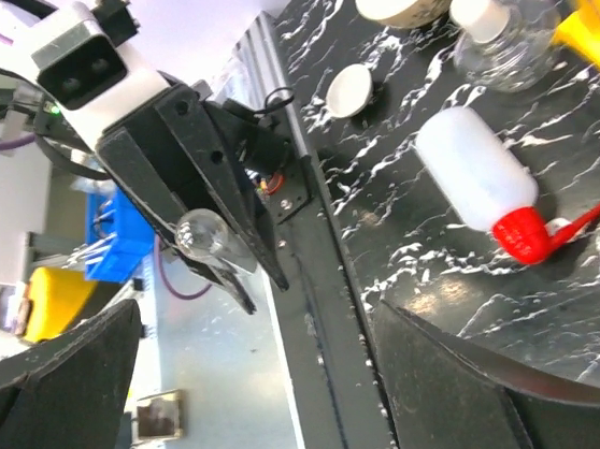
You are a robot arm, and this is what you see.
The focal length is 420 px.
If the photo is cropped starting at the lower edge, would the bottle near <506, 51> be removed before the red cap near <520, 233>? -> no
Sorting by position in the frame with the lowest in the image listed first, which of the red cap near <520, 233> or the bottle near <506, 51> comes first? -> the red cap
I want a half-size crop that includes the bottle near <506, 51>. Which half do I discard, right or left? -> left
